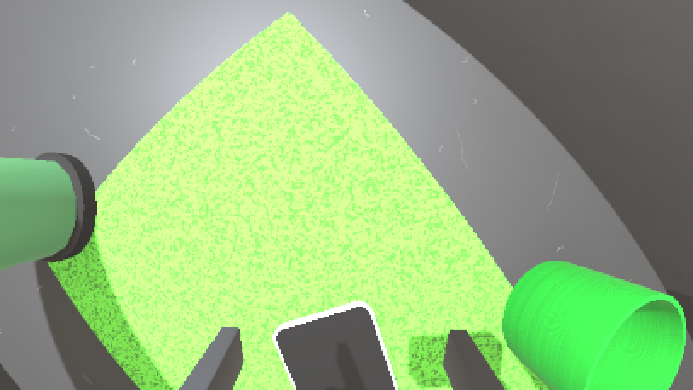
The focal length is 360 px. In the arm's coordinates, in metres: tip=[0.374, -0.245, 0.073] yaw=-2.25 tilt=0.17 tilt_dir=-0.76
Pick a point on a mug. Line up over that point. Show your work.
Mug: pixel (574, 334)
Where the gripper would land: (342, 262)
Offset right in the picture ≈ 0.125 m
Offset up in the picture ≈ -0.026 m
Picture right, in the arm's axes = (cos(yaw), sin(yaw)) = (cos(-2.25), sin(-2.25)) = (-0.628, -0.778)
Picture up, in the arm's axes = (-sin(yaw), cos(yaw)) = (0.778, -0.628)
Move = offset right * picture right + offset up * picture up = 0.125 * (-0.628, -0.778) + (-0.026) * (0.778, -0.628) = (-0.099, -0.081) m
New position = tip + move = (0.374, -0.245) + (-0.099, -0.081) = (0.275, -0.326) m
Length of the move = sqrt((-0.099)^2 + (-0.081)^2) = 0.128 m
Lined up to begin with (within 0.02 m)? 0.128 >= 0.02, so no
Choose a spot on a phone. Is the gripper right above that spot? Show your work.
Phone: pixel (348, 389)
Where the gripper would land: (342, 262)
Offset right in the picture ≈ 0.004 m
Offset up in the picture ≈ -0.094 m
Picture right, in the arm's axes = (cos(yaw), sin(yaw)) = (cos(-2.25), sin(-2.25)) = (-0.628, -0.778)
Picture up, in the arm's axes = (-sin(yaw), cos(yaw)) = (0.778, -0.628)
Move = offset right * picture right + offset up * picture up = 0.004 * (-0.628, -0.778) + (-0.094) * (0.778, -0.628) = (-0.076, 0.056) m
New position = tip + move = (0.374, -0.245) + (-0.076, 0.056) = (0.298, -0.189) m
Length of the move = sqrt((-0.076)^2 + 0.056^2) = 0.094 m
Lined up (within 0.02 m)? 0.094 >= 0.02, so no
